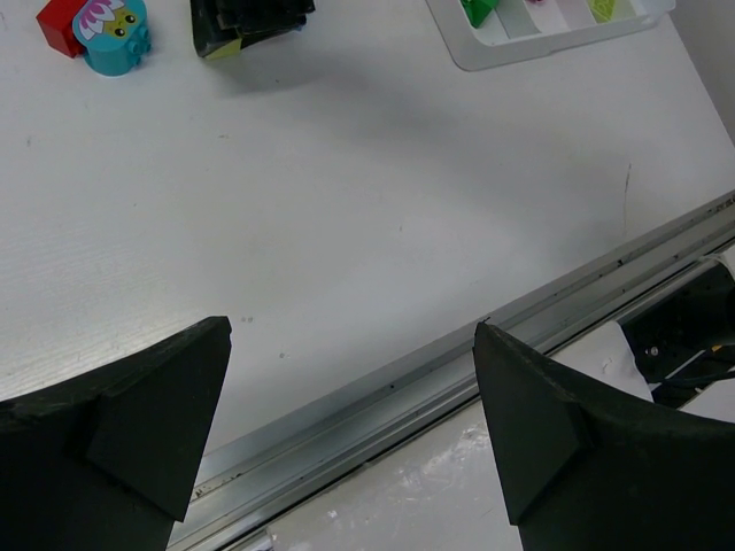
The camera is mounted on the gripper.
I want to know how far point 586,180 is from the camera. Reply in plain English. Point 586,180 appears at a camera distance of 52.2 cm.
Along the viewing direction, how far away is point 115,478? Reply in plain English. Point 115,478 has a depth from the camera of 8.3 cm.
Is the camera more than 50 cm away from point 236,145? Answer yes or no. No
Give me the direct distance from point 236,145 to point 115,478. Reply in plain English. The direct distance between point 236,145 and point 115,478 works out to 35.1 cm.
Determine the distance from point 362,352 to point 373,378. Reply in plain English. Taking depth into account, point 362,352 and point 373,378 are 2.4 cm apart.
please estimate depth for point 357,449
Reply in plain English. Point 357,449 sits 38.3 cm from the camera.
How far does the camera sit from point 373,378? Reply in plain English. The depth of point 373,378 is 39.3 cm.
